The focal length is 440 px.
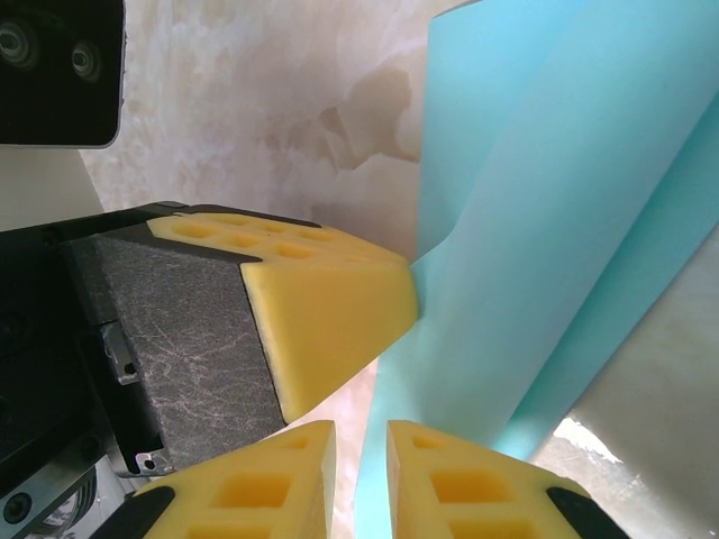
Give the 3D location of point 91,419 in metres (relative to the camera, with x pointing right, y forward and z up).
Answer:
(-0.064, 0.104, -0.034)

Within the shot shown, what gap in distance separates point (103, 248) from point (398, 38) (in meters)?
0.093

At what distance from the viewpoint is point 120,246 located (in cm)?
9.6

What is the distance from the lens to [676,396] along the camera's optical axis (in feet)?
0.270

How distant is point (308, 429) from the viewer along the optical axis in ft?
0.276

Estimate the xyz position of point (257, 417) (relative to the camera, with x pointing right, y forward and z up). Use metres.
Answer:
(-0.021, 0.089, -0.029)

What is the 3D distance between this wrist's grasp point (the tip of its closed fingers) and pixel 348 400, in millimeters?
65

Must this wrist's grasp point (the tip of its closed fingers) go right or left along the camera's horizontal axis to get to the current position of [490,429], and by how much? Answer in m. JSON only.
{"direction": "right", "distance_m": 0.032}

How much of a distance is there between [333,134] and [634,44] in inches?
3.52

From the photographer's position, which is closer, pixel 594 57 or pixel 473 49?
pixel 594 57

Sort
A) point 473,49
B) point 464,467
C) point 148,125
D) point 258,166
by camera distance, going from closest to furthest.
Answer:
point 464,467
point 473,49
point 258,166
point 148,125

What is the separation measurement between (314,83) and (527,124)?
0.083 metres

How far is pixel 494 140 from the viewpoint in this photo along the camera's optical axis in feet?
0.337

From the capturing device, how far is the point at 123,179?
0.332m

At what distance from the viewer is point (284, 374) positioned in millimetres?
87

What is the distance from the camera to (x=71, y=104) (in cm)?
9.6

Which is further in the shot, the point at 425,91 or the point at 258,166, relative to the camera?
the point at 258,166

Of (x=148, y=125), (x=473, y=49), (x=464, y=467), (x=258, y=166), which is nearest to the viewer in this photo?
(x=464, y=467)

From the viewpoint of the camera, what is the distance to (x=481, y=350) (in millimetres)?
108

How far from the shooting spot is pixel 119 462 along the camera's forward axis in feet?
0.349

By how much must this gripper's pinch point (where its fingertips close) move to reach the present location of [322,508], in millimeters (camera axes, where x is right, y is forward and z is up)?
(-7, -20, -4)

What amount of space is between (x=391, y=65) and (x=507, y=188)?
0.174 ft

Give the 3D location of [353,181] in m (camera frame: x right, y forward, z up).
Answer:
(-0.002, 0.142, 0.030)

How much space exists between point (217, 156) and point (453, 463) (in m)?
0.184

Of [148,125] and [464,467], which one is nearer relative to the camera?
[464,467]

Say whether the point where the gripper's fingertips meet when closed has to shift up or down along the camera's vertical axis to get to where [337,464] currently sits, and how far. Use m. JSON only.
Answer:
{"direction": "down", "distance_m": 0.037}

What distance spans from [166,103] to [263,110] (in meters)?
0.108
